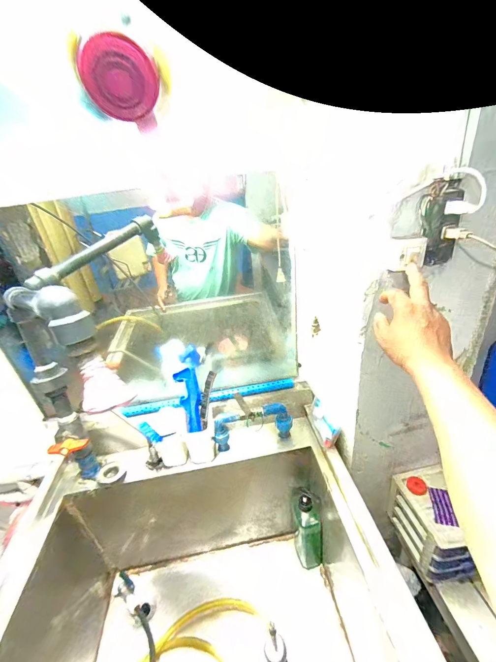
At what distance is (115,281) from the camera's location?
2679 millimetres

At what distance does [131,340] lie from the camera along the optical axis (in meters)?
1.32

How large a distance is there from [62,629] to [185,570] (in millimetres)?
315

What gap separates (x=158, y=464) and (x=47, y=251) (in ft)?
6.12

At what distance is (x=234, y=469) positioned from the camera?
1062mm

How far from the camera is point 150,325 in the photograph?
1379 millimetres

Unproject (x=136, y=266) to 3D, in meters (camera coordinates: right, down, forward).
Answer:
(-0.927, -0.536, 2.398)

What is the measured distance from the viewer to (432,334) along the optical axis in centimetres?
36.6

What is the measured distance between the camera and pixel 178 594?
2.652ft

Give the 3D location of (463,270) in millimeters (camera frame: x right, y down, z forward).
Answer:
(358, -101, 482)

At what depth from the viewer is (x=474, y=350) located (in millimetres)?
564

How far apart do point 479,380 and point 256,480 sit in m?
0.79

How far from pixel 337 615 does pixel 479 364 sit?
0.78 m

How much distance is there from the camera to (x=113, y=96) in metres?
0.30

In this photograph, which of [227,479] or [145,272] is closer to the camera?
[227,479]

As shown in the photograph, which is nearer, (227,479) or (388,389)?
(388,389)

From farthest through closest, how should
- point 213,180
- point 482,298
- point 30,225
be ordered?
point 30,225 > point 213,180 > point 482,298

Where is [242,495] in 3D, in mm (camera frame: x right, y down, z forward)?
(-19, 590, 1041)

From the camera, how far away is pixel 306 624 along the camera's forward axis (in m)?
0.73

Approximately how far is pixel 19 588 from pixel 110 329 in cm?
88.5

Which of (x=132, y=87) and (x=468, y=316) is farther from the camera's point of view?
(x=468, y=316)

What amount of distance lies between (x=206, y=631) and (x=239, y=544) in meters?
0.20

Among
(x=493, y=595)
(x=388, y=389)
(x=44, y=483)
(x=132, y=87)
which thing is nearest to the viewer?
(x=493, y=595)
